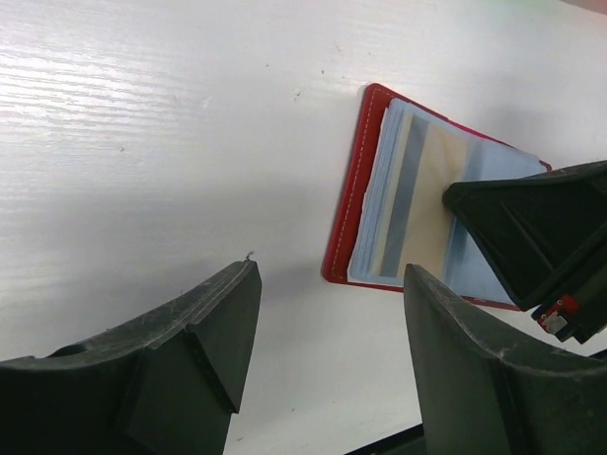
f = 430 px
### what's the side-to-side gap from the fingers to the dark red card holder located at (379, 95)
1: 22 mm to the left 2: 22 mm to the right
2

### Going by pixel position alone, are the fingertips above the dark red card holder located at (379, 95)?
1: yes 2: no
2

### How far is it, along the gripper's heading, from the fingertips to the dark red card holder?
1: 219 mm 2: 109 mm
2

